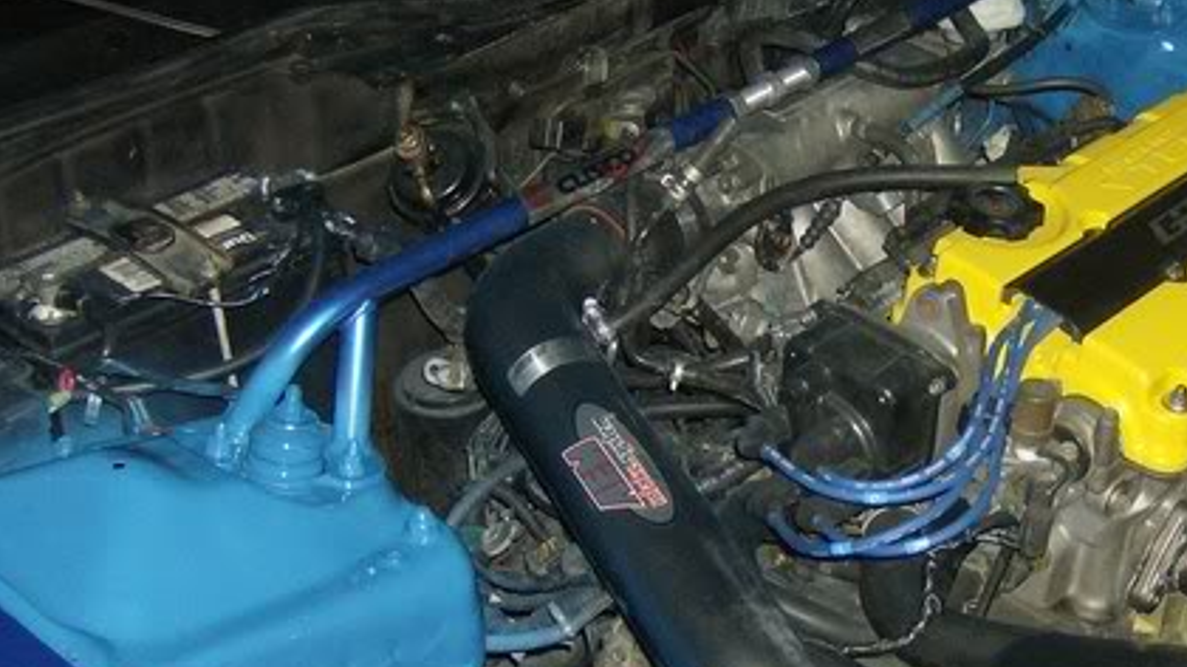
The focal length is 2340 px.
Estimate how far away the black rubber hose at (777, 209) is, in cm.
172.5
